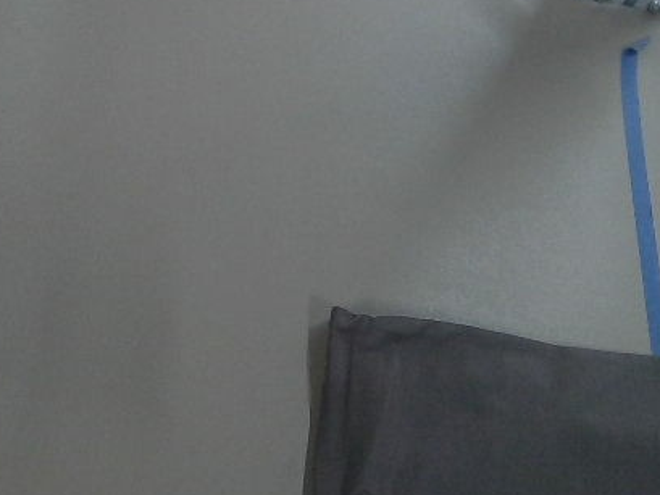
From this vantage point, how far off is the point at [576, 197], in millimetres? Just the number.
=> 401
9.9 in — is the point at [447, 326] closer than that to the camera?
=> no
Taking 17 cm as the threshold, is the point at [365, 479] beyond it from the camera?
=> yes
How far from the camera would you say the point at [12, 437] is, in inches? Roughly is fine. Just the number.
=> 11
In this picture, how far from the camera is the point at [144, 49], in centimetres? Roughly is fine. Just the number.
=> 38
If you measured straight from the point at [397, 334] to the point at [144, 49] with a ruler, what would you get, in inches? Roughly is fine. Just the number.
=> 8
